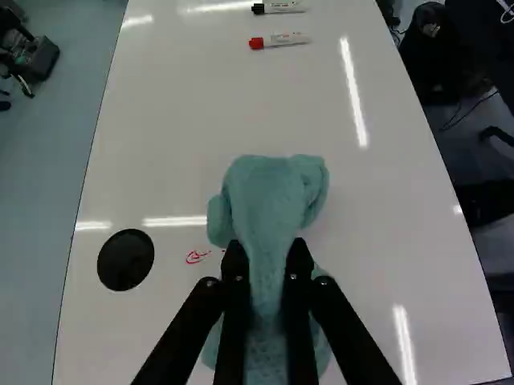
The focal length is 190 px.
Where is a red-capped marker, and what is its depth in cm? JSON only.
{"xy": [277, 40], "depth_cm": 38.1}
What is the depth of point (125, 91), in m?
0.38
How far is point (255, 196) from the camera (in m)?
0.13
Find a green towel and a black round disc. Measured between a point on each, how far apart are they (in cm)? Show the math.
Green towel: at (269, 192), depth ≈ 13.3 cm
Black round disc: at (125, 259), depth ≈ 28.6 cm
Difference across the image ≈ 23.2 cm
Depth difference = 28.6 − 13.3 = 15.3 cm
Distance = √(difference across the image² + depth difference²) = √(23.2² + 15.3²) = 27.8 cm
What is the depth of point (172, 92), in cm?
37.3
